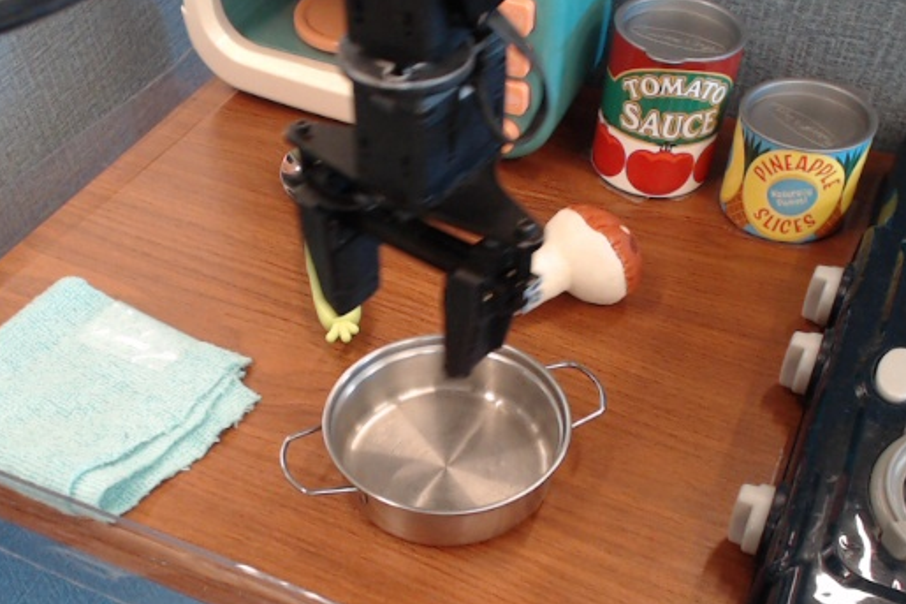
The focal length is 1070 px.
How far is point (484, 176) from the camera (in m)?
0.342
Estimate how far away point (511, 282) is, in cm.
33.3
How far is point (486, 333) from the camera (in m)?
0.369
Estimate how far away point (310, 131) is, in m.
0.360
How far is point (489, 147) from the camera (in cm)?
34.7
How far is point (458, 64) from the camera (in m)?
0.302
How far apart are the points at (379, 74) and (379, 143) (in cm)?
3.1
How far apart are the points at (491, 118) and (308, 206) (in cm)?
7.0
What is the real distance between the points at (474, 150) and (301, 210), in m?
0.066
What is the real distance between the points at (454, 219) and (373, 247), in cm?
7.2
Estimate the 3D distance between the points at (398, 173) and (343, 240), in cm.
5.4
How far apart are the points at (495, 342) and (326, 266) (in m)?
0.065
